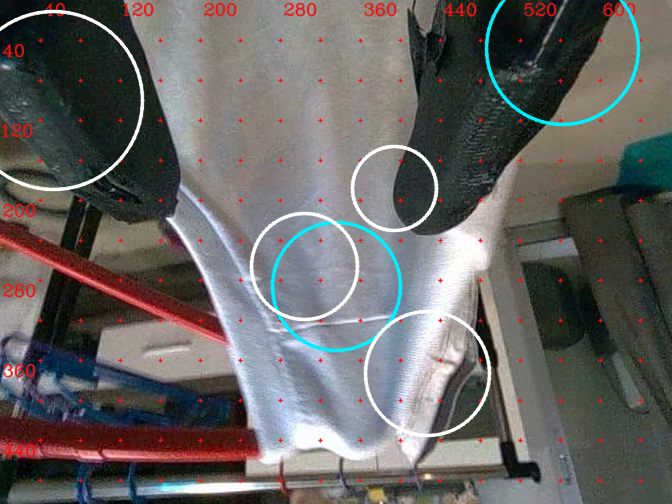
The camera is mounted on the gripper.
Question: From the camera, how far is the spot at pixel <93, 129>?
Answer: 6.8 centimetres

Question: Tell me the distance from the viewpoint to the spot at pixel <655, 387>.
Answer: 123.7 centimetres

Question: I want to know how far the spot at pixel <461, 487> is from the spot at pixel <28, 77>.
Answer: 124.2 centimetres

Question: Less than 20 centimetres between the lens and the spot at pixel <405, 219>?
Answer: Yes

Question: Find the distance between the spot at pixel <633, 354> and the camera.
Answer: 128.3 centimetres

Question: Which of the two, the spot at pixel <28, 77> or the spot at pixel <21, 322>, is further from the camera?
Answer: The spot at pixel <21, 322>

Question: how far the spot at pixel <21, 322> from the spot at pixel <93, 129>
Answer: 87.9 centimetres

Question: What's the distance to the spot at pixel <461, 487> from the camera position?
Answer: 111.1 centimetres

